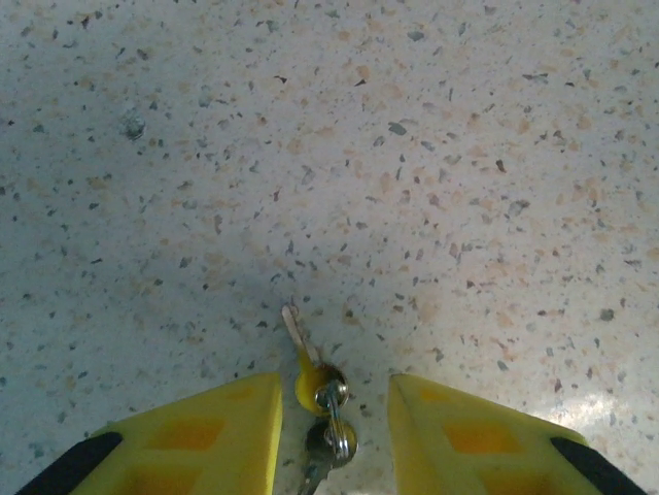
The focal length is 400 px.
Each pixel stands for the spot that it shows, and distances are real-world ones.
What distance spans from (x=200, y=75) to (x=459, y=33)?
7.2 centimetres

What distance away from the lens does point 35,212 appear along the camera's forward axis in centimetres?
10.9

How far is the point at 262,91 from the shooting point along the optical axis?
109mm

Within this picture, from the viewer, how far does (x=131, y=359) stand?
4.20 inches

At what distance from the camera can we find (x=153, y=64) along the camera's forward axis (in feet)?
0.361

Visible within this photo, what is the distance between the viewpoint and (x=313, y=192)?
10.8 centimetres

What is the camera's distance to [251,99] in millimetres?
109

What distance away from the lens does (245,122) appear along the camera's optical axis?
0.109 meters

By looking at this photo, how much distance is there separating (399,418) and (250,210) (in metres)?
0.063

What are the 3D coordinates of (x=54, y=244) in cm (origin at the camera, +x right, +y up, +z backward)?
(-7.5, 0.1, -10.8)

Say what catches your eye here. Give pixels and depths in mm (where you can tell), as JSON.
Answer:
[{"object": "ring", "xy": [332, 396]}, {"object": "key", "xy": [303, 356], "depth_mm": 105}]

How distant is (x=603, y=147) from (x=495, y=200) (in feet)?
0.107

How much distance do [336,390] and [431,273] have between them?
39 mm

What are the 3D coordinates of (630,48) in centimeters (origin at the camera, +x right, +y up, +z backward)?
(8.2, 5.4, -10.8)

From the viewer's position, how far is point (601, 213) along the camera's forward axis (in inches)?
4.18
